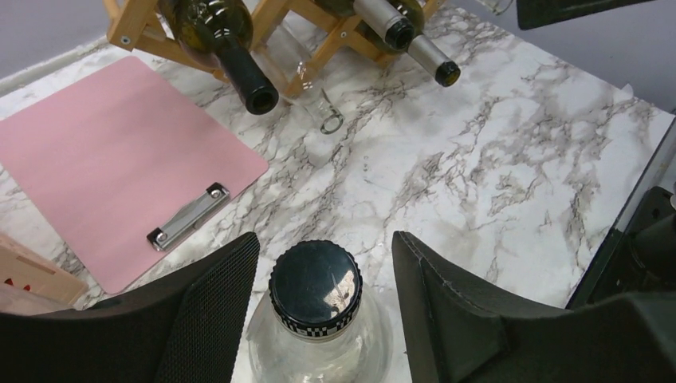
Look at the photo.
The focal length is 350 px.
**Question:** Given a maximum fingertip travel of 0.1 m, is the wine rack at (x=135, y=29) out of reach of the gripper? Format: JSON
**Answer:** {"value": true}

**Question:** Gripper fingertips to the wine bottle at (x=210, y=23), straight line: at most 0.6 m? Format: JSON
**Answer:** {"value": true}

